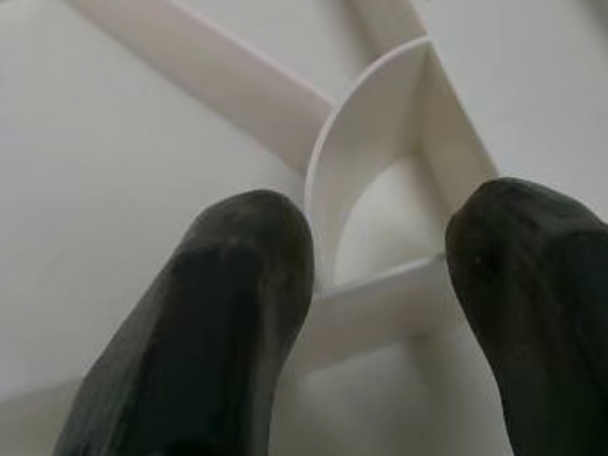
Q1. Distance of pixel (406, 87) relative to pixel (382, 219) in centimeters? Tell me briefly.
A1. distance from pixel (382, 219) to pixel (406, 87) is roughly 2.4 cm

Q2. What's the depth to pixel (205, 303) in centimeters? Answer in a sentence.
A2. The distance from the camera to pixel (205, 303) comes out to 6.9 cm.

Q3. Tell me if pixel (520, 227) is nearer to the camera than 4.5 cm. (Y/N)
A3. N

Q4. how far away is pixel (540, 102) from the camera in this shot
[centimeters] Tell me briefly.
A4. The camera is separated from pixel (540, 102) by 13.3 cm.

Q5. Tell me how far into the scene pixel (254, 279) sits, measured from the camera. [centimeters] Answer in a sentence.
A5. From the viewpoint of this photo, pixel (254, 279) is 7.3 cm away.

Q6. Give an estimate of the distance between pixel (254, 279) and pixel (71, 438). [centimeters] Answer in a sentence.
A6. Pixel (71, 438) lies at a distance from pixel (254, 279) of about 2.2 cm.

